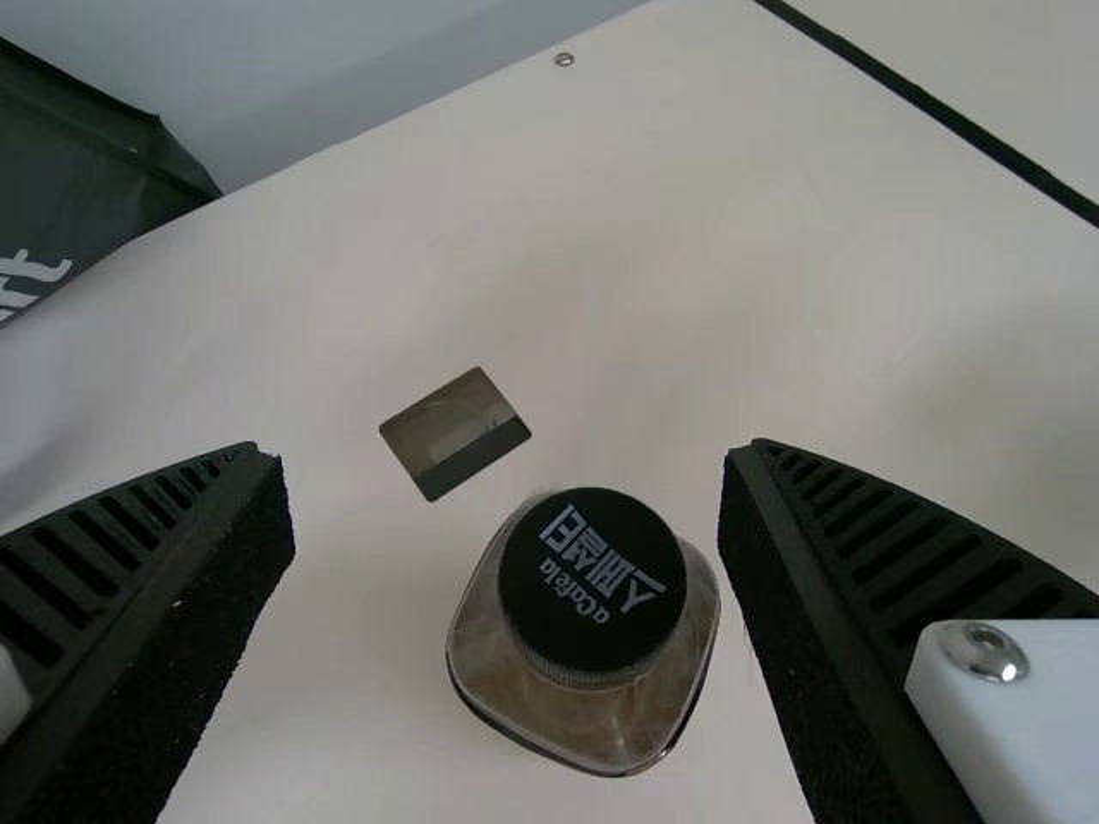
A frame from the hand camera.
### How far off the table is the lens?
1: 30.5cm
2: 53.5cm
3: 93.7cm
1

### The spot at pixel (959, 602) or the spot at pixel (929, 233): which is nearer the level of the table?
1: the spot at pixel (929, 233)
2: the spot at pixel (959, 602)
1

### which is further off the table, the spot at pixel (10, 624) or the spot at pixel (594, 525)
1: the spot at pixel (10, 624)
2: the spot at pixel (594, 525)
1

